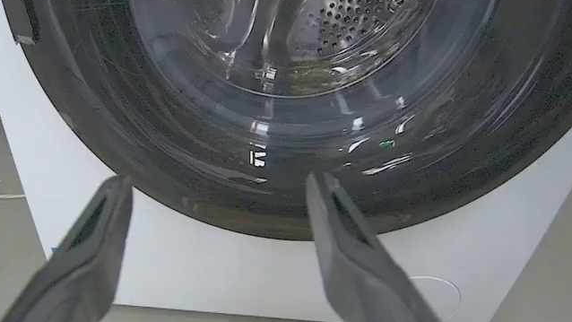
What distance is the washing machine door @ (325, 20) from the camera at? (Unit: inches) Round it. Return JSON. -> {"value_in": 17}
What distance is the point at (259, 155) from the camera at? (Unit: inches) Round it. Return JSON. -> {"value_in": 17}
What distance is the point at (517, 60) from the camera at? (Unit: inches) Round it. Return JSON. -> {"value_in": 15}
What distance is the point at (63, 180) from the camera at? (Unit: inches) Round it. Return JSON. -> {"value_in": 19}
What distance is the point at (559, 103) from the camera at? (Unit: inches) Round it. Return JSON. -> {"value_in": 15}
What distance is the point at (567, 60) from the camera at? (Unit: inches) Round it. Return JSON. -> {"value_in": 14}
